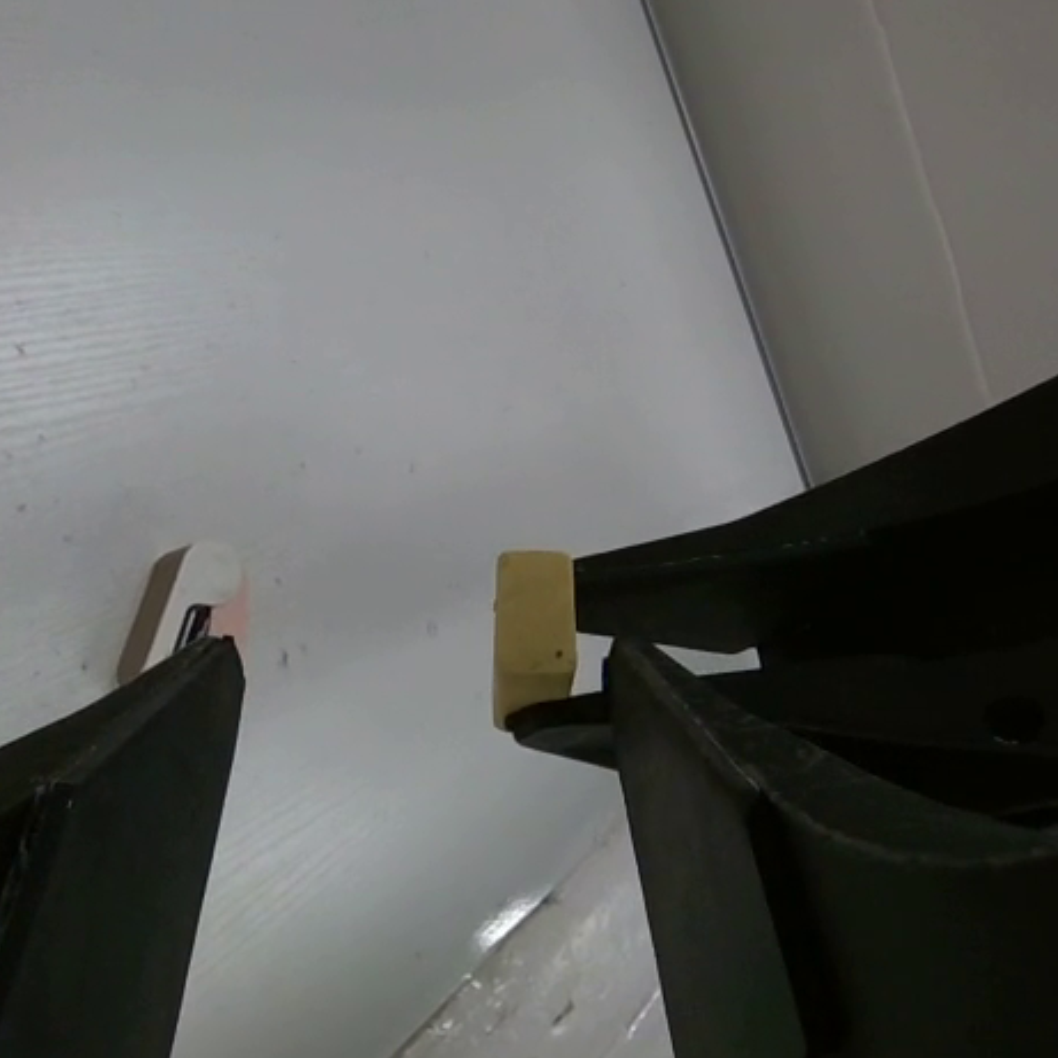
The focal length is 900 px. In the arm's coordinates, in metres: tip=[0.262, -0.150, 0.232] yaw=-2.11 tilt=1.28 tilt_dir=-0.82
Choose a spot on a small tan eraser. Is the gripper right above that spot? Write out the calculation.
Small tan eraser: at (535, 579)
Going straight down, the gripper lands at: (3, 737)
Error right in the image: about 0.014 m
Error up in the image: about 0.013 m
Image right, in the arm's axes = (cos(yaw), sin(yaw)) = (cos(-2.11), sin(-2.11)) = (-0.513, -0.858)
Image up, in the arm's axes = (-sin(yaw), cos(yaw)) = (0.858, -0.513)
Move = error right * image right + error up * image up = 0.014 * (-0.513, -0.858) + 0.013 * (0.858, -0.513) = (0.004, -0.019) m
Target = tip + move = (0.262, -0.150) + (0.004, -0.019) = (0.266, -0.169) m
Distance to move = sqrt(0.004^2 + (-0.019)^2) = 0.019 m
Lined up (within 0.02 m)? 0.019 < 0.02, so yes
